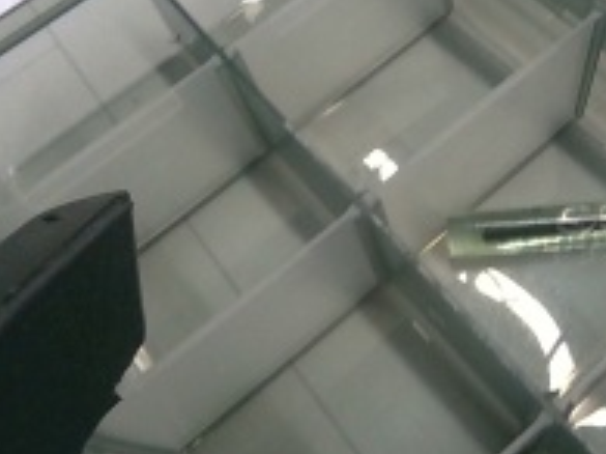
The z-distance from the camera to point (163, 443) is 5.7 inches.
Point (511, 219) lies at roughly 6.0 inches from the camera.
Looking through the camera, point (601, 1) is about 5.1 inches away.
Weighing point (449, 380) against point (303, 129) for camera distance, the nearer is point (449, 380).
Point (374, 20) is at a depth of 6.5 inches.
The distance from the camera to point (343, 160) is 6.9 inches.
The distance of point (374, 20) from point (449, 380) is about 3.5 inches.
